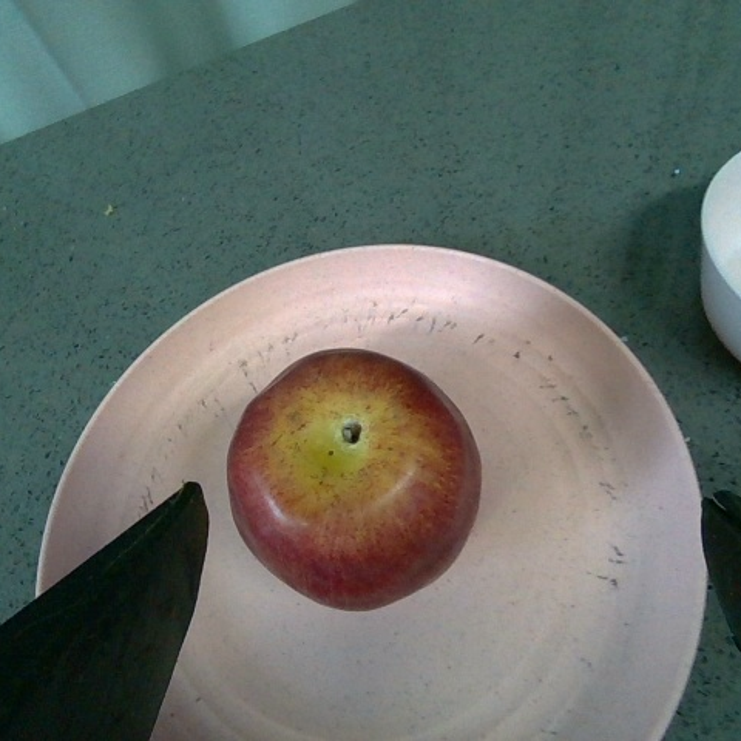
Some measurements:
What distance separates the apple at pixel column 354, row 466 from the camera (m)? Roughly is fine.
0.16 meters
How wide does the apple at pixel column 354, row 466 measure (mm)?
74 millimeters
